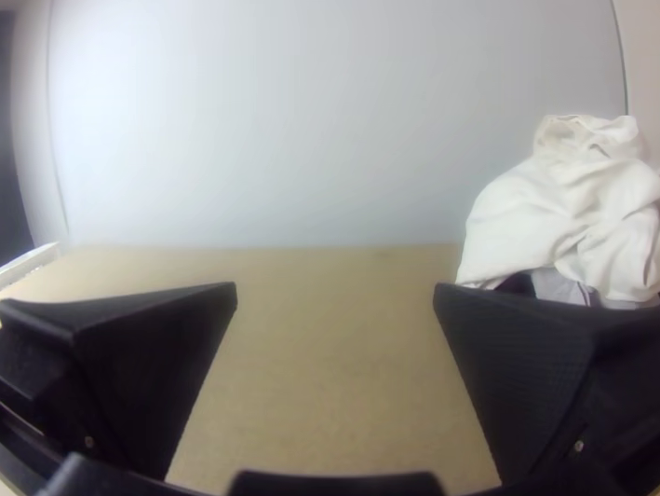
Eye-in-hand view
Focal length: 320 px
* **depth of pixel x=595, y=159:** 185mm.
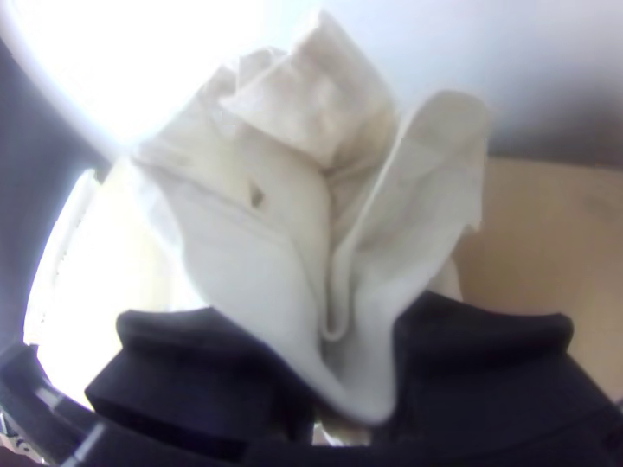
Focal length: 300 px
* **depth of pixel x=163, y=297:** 325mm.
